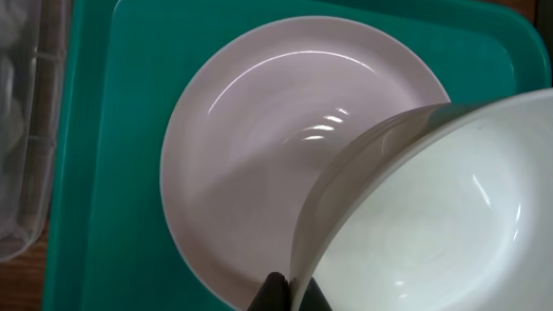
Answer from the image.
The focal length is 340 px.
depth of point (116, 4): 8 in.
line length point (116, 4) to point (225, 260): 7 in.
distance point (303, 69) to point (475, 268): 6 in.
